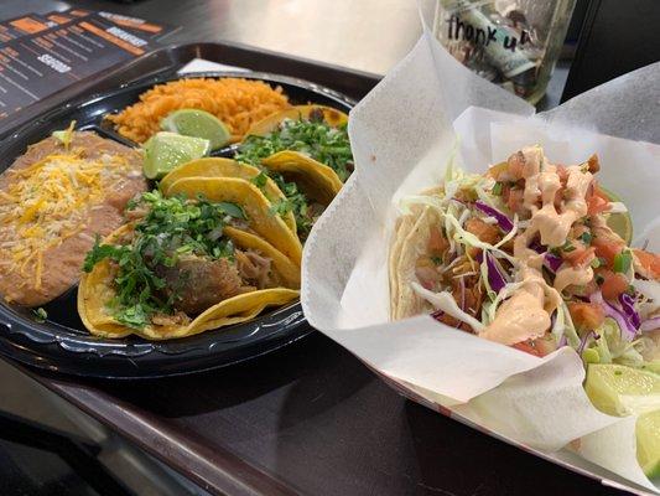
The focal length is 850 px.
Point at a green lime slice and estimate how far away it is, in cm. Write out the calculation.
Location: (197, 127)
Endpoints: (162, 119), (230, 135)
Apparent span = sqrt((230 - 162)**2 + (135 - 119)**2) = 70 px
Real span ~ 4.8 cm
Depth = focal length * real span / apparent span = 850 * 4.8 / 70 = 58.3 cm
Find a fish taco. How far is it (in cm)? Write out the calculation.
Location: (528, 261)
Endpoints: (396, 223), (659, 303)
Apparent span = sqrt((659 - 396)**2 + (303 - 223)**2) = 275 px
Real span ~ 12.2 cm
Depth = focal length * real span / apparent span = 850 * 12.2 / 275 = 37.7 cm
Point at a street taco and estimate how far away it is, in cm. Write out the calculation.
Location: (182, 270)
Endpoints: (78, 290), (289, 258)
Apparent span = sqrt((289 - 78)**2 + (290 - 258)**2) = 213 px
Real span ~ 11.0 cm
Depth = focal length * real span / apparent span = 850 * 11.0 / 213 = 43.9 cm
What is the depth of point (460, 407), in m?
0.345
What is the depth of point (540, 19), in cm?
57.5
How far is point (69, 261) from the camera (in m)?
0.468
